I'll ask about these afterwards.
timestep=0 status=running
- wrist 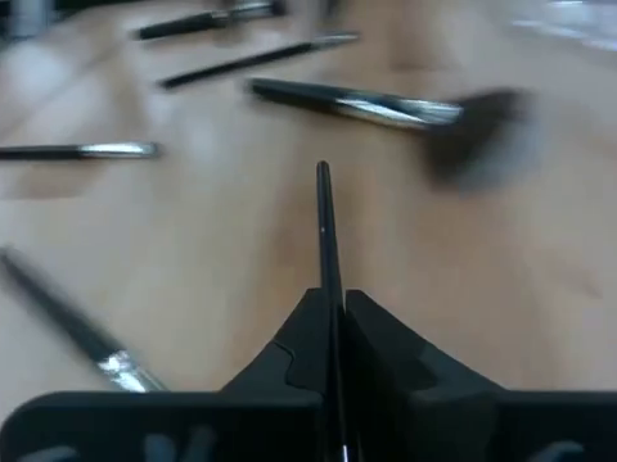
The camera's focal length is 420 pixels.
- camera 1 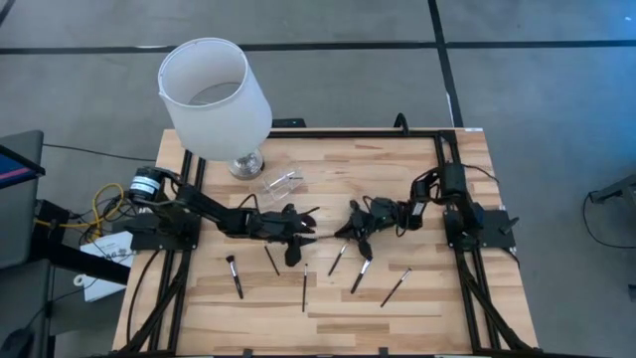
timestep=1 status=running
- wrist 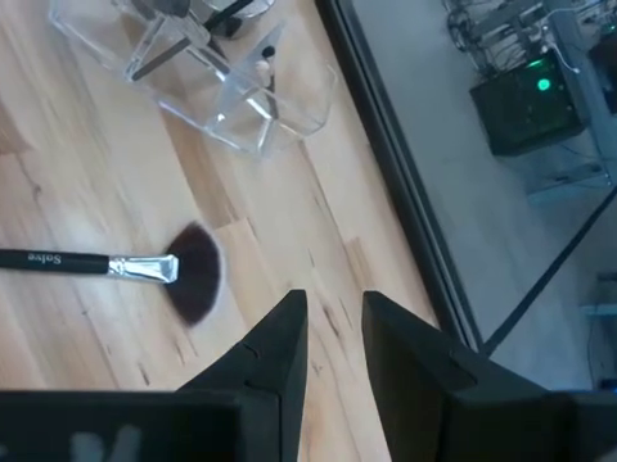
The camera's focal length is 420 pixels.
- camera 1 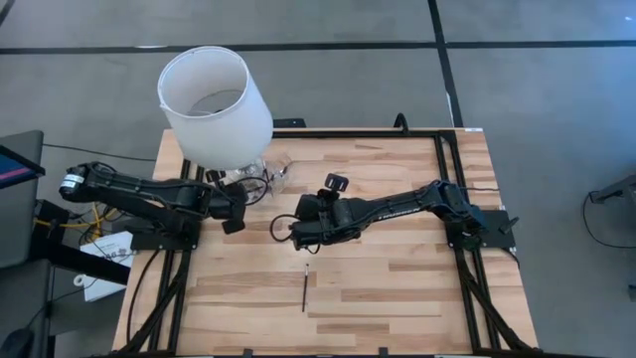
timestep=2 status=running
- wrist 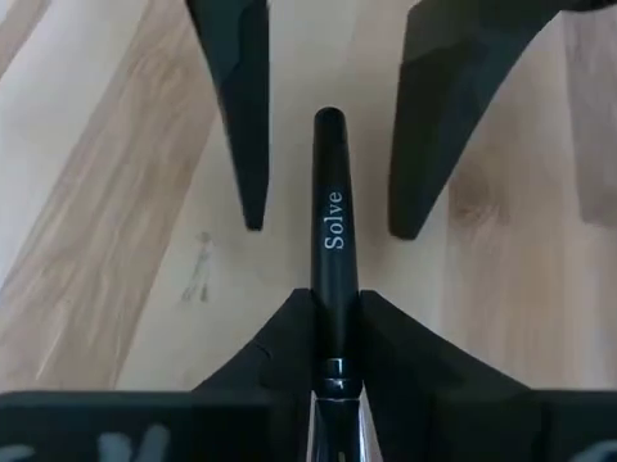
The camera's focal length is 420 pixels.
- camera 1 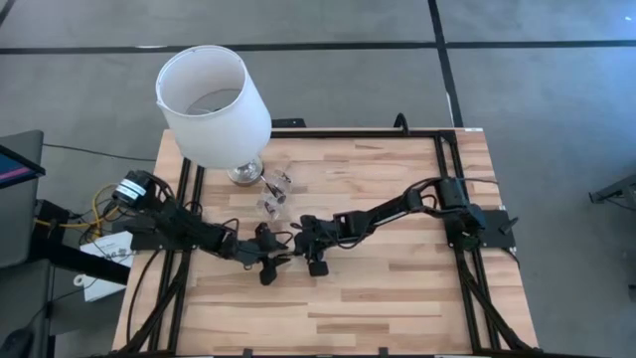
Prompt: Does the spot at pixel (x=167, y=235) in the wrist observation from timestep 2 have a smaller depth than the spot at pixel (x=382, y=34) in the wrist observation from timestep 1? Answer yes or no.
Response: yes

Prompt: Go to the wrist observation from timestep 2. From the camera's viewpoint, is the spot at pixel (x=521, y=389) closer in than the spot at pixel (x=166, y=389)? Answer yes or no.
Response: yes

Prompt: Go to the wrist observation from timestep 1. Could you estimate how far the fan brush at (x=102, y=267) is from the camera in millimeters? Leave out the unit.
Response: 248

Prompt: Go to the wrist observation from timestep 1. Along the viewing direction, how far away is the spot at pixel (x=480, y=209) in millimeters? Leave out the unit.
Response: 2535

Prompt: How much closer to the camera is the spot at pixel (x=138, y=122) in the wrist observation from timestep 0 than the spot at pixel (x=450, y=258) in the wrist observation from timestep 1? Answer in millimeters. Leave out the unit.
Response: 1987

